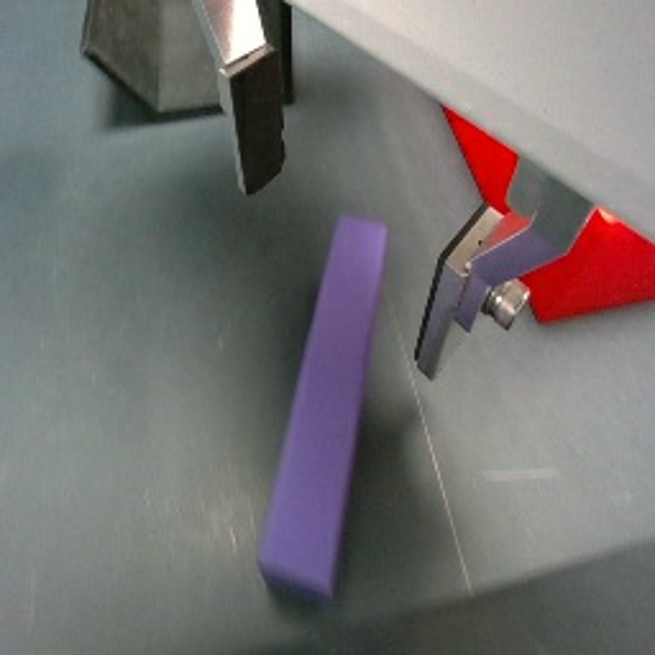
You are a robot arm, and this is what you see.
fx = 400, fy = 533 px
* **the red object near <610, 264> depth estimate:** 154 millimetres
